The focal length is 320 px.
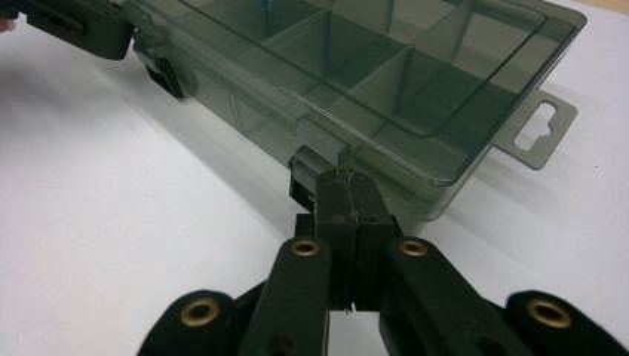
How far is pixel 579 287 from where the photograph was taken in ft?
0.39

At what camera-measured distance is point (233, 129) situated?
0.555 ft

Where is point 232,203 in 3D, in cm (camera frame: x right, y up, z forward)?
(-3.6, -1.2, 14.2)

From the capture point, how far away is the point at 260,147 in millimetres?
159

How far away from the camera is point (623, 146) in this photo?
159 millimetres

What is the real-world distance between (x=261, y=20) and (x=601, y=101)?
0.20 metres

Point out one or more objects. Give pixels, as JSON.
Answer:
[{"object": "box", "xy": [371, 67]}]

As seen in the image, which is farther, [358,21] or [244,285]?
[358,21]

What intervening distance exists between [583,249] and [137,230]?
181 mm

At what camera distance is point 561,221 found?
13.5 cm

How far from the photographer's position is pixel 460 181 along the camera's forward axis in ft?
0.31

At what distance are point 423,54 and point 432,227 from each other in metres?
0.08

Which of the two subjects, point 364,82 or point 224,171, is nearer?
point 364,82

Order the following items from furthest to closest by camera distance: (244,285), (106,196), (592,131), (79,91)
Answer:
(79,91) → (592,131) → (106,196) → (244,285)

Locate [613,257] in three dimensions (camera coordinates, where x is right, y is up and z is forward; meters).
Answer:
(0.117, -0.031, 0.125)

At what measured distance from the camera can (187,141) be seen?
16.4 cm

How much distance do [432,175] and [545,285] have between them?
0.07 m

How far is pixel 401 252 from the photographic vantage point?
64 millimetres
